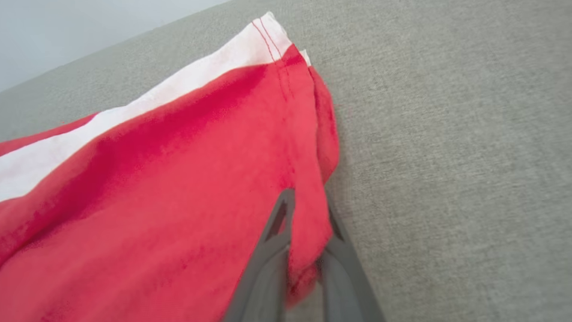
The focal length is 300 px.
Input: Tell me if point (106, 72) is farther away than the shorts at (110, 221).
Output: yes
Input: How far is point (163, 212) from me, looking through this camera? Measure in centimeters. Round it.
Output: Roughly 15 centimeters.
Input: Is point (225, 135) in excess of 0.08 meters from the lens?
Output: yes
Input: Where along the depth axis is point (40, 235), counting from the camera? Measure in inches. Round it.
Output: Around 6 inches.
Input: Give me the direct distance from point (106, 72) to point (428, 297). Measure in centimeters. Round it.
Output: Somewhere around 31 centimeters.
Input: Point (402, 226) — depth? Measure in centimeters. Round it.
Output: Roughly 12 centimeters.
